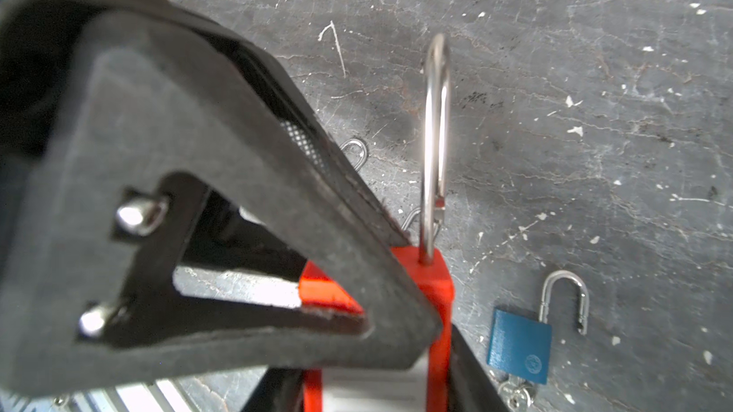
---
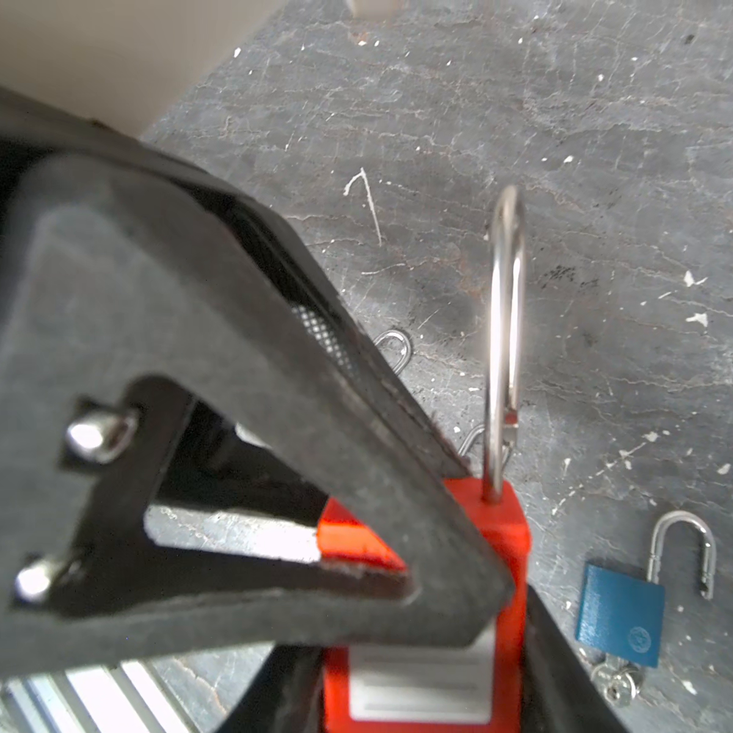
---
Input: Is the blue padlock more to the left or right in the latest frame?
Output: right
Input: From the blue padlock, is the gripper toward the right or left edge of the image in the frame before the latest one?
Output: left
